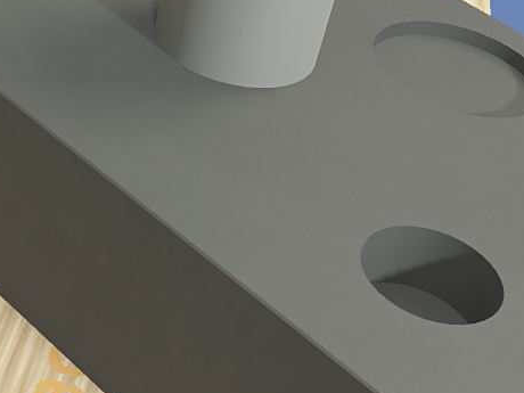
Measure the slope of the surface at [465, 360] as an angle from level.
0 deg
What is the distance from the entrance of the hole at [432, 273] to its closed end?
1.6 centimetres
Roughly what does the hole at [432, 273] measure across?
3.0 centimetres
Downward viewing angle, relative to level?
35 deg
